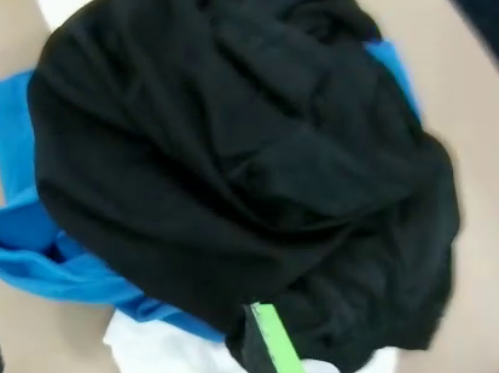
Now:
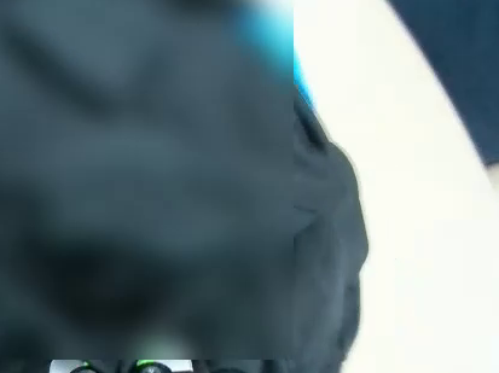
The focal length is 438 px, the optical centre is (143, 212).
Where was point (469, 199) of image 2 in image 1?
out of view
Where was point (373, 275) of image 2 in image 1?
[465, 250]
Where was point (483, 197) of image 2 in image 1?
out of view
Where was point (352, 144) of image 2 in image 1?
[448, 142]
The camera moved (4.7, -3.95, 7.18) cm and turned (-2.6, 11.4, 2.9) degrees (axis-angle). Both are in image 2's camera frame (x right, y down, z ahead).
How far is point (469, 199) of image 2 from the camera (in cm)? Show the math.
Match in image 1: out of view, so can't triangulate
Estimated depth ≈ 29.3 cm
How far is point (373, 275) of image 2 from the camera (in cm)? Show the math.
Match in image 1: (465, 250)
Lens distortion: too large to triangulate
Estimated depth ≈ 27.7 cm
